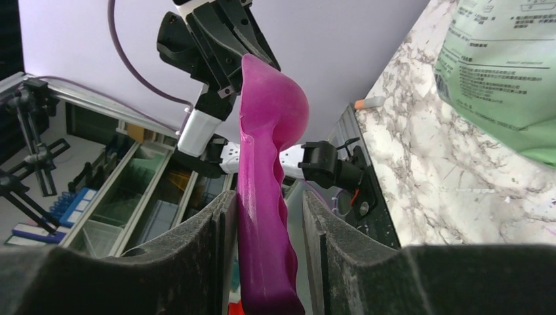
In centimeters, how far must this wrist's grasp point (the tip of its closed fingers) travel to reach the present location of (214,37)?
21.1

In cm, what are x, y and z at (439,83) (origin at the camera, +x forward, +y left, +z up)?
(39.4, -22.4, 10.6)

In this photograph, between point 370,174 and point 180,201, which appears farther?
point 180,201

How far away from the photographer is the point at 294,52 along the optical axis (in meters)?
0.77

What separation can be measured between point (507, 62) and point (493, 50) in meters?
0.02

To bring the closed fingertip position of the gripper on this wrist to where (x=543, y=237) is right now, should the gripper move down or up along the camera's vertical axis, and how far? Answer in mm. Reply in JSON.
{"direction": "down", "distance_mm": 61}

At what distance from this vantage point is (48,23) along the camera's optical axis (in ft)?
2.38

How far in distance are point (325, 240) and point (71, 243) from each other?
2.42 metres

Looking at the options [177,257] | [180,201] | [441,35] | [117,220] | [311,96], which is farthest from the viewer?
[180,201]

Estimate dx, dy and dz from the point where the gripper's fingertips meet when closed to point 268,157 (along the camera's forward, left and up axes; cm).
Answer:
(0.8, 0.1, 2.0)

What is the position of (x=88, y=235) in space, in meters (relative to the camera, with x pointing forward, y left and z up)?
(2.043, 1.389, -0.552)

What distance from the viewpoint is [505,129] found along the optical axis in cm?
29.9

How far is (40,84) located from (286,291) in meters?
1.01

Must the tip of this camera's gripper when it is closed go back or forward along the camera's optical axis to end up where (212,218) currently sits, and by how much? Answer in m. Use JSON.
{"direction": "back", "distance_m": 0.049}

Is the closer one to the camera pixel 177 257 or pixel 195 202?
pixel 177 257

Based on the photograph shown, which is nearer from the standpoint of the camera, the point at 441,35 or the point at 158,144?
the point at 441,35

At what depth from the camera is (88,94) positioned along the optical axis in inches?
33.47

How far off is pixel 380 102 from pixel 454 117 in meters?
0.25

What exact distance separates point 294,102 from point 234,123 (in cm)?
73.3

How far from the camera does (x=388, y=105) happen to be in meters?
0.65

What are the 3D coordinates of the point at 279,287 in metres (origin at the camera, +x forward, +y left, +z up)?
(0.101, 0.000, -0.046)

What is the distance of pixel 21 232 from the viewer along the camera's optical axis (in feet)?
6.30

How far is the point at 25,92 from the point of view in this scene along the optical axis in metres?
0.76

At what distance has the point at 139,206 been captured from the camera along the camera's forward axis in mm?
2287

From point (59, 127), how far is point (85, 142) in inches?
18.56

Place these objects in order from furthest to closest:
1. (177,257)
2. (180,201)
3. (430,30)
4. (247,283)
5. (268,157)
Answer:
(180,201) > (430,30) > (268,157) > (247,283) > (177,257)

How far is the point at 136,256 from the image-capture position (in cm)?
6.2
